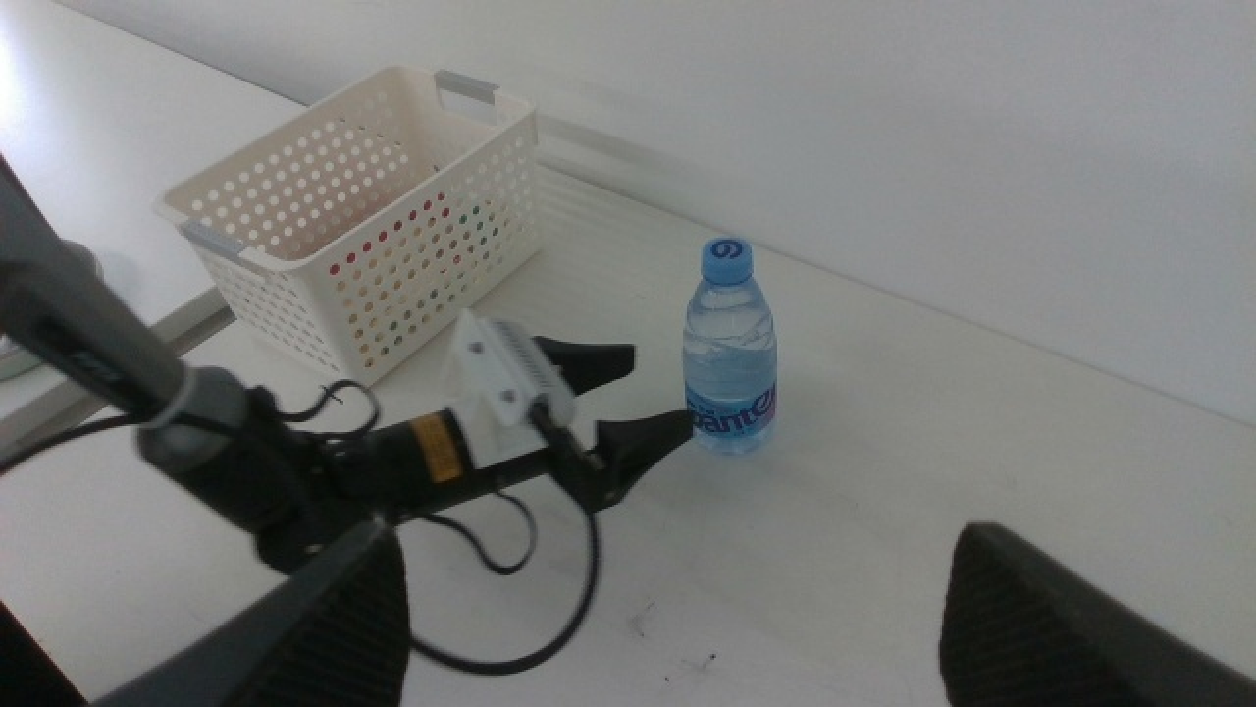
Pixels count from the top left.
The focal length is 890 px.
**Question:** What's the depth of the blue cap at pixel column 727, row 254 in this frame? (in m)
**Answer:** 0.523 meters.

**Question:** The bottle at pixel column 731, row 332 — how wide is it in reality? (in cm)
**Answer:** 5.9 centimeters.

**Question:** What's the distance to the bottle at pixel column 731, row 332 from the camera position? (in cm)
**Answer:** 55.4 centimeters.

